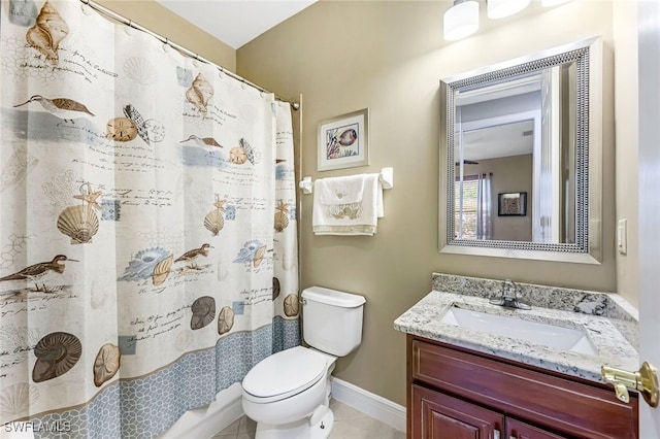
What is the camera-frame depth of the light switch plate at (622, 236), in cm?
94.6
